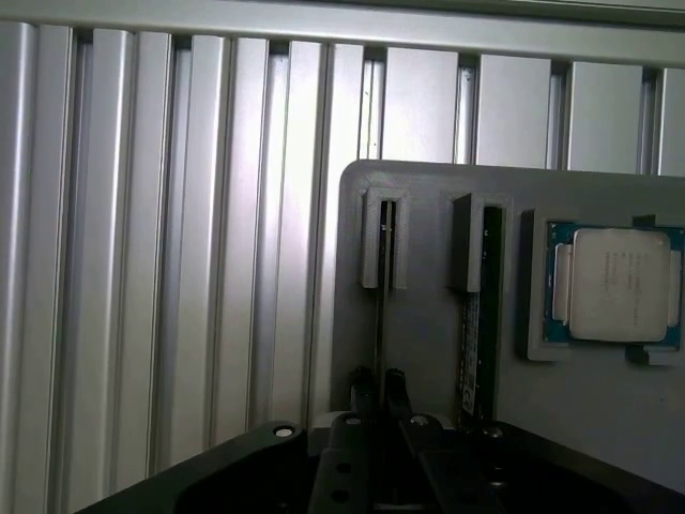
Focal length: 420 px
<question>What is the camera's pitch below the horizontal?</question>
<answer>88 degrees</answer>
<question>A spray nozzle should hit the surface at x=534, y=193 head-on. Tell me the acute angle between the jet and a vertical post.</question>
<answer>6 degrees</answer>
